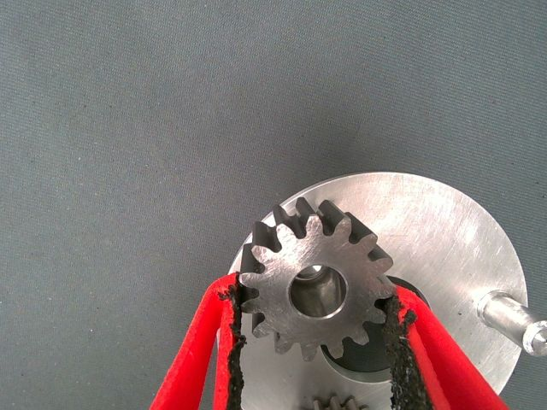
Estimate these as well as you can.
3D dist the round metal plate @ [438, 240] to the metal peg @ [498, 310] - 0.037 metres.
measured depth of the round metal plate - 0.136 metres.
